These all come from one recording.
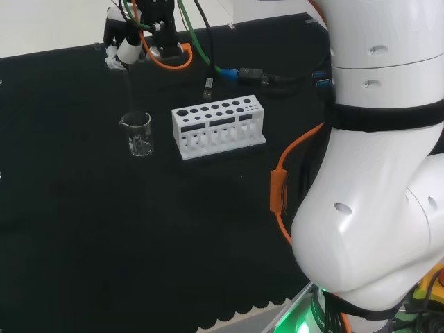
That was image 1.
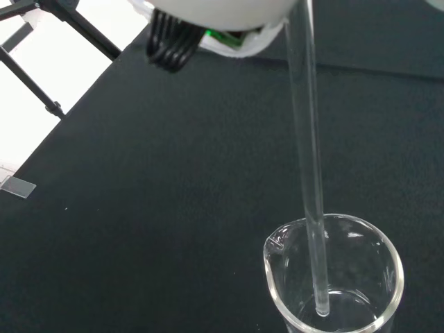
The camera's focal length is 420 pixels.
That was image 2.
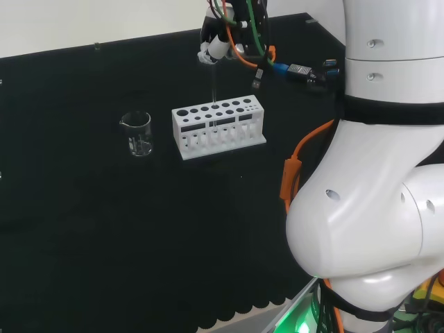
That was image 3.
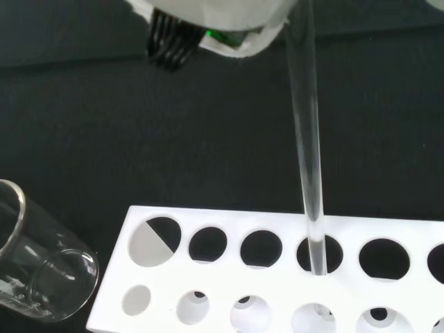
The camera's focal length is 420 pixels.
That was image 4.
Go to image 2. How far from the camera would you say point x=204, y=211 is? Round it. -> 39 centimeters
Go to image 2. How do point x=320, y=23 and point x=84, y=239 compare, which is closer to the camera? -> point x=84, y=239
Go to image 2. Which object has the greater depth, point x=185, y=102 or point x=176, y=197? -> point x=185, y=102
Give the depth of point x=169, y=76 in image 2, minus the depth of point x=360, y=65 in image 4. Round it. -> 13 centimeters
